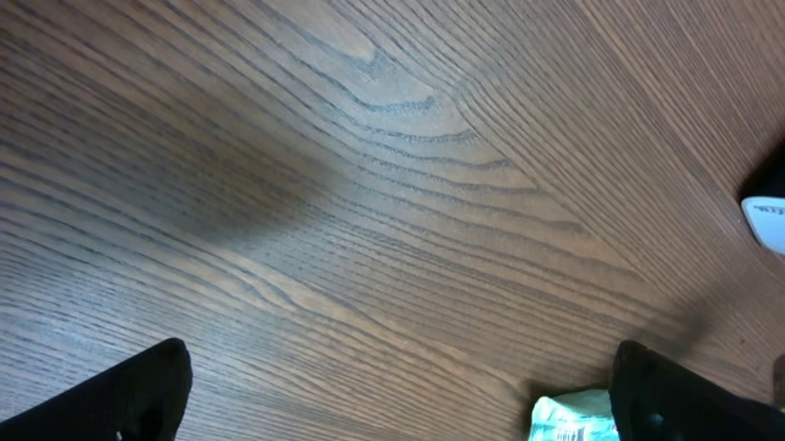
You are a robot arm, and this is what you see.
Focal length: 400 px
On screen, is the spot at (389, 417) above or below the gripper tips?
Below.
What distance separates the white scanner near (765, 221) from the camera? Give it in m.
0.325 m.
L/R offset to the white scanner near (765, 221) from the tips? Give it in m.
Right 0.306 m.
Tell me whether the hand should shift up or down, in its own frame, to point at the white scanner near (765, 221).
Down.
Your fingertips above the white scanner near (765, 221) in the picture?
No.
